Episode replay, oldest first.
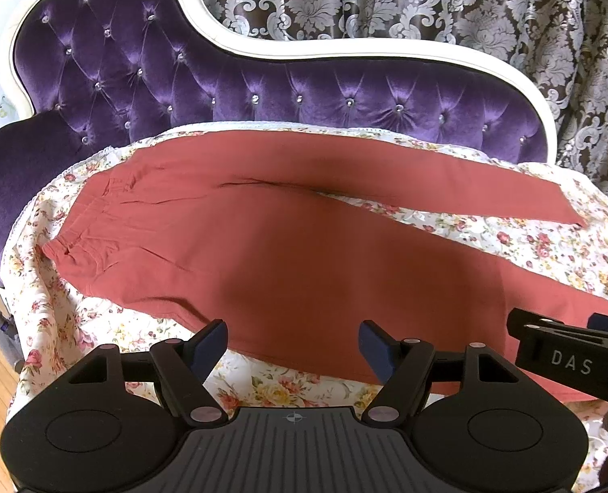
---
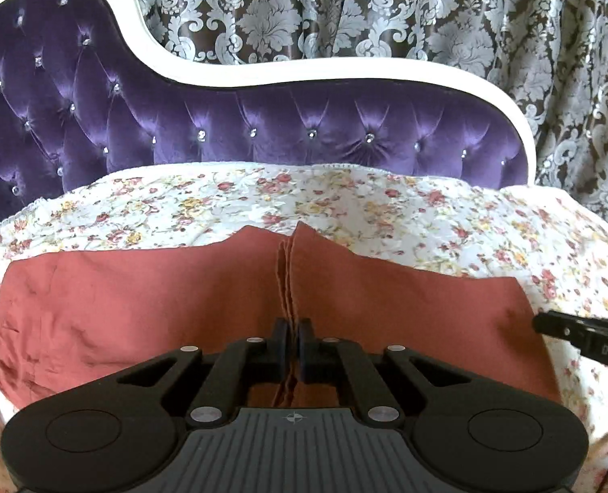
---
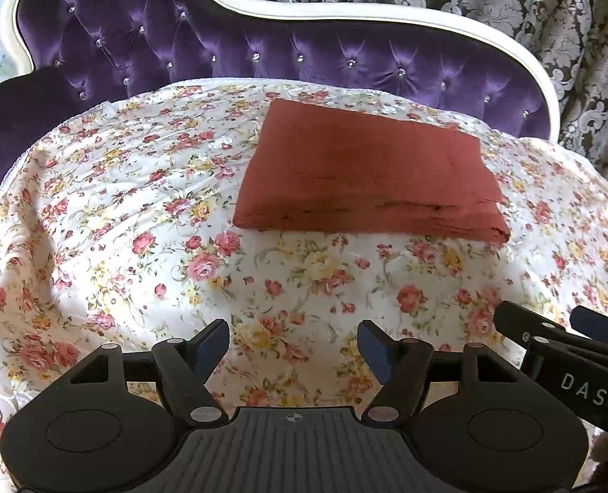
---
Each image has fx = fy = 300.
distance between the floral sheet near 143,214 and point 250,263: 14 cm
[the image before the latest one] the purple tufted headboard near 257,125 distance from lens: 48 cm
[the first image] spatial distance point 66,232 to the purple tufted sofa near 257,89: 45 cm
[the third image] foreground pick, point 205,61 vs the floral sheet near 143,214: the floral sheet near 143,214
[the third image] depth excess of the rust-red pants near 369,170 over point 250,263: 4 cm
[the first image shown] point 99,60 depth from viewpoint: 44 cm
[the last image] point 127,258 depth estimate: 26 cm
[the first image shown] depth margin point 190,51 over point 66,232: 17 cm
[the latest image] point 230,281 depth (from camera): 25 cm
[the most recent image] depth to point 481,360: 8 cm
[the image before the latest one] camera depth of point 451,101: 44 cm
